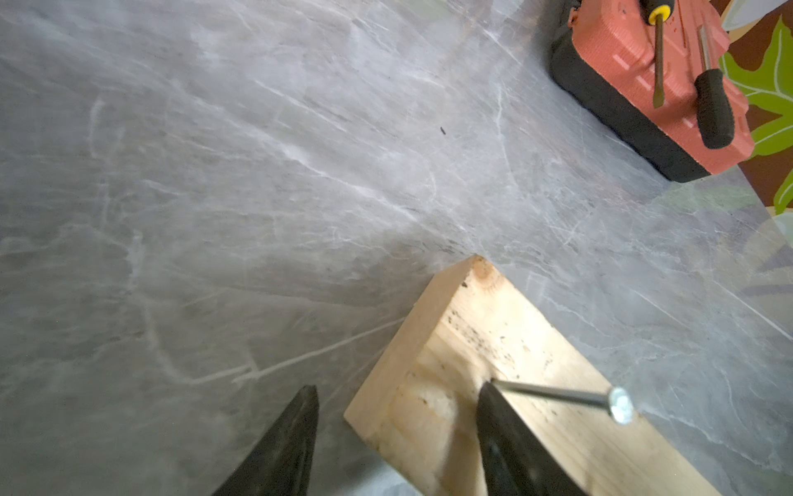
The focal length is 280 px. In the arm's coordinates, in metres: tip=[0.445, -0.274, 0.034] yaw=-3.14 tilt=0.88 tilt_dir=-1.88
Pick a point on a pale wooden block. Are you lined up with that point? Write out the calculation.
Pale wooden block: at (514, 335)
Where the gripper would land, going straight down: (395, 402)
Gap right in the picture ≈ 0.050 m
Gap up in the picture ≈ 0.021 m
Picture right, in the arm's axes = (cos(yaw), sin(yaw)) = (cos(-3.14), sin(-3.14)) = (-1.000, -0.002)
Picture up, in the arm's axes = (-sin(yaw), cos(yaw)) = (0.002, -1.000)
Move = gap right × picture right + gap up × picture up = 0.050 × (-1.000, -0.002) + 0.021 × (0.002, -1.000) = (-0.050, -0.021) m
Target = tip + move = (0.445, -0.274) + (-0.050, -0.021) = (0.395, -0.295) m
Length of the move = √((-0.050)² + (-0.021)²) = 0.054 m
Lined up (within 0.02 m)? 0.054 ≥ 0.02, so no
